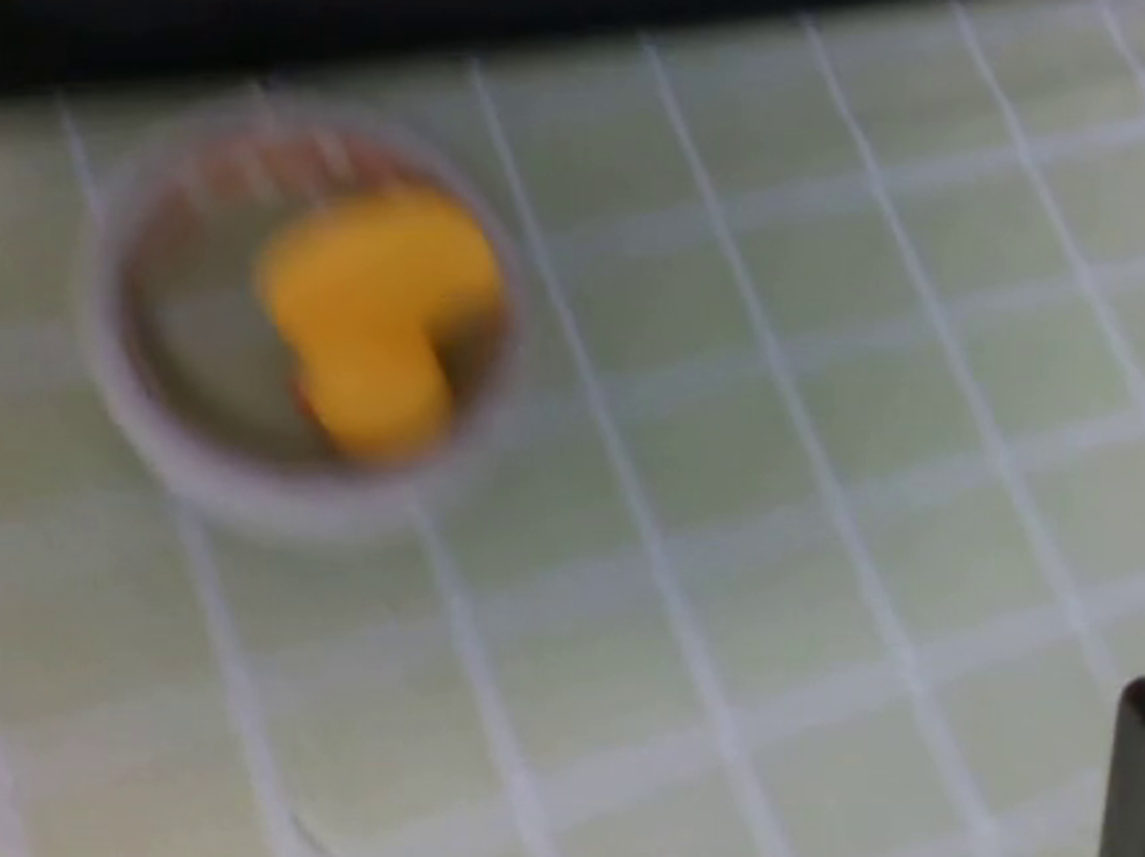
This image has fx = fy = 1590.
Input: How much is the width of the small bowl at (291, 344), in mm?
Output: 98 mm.
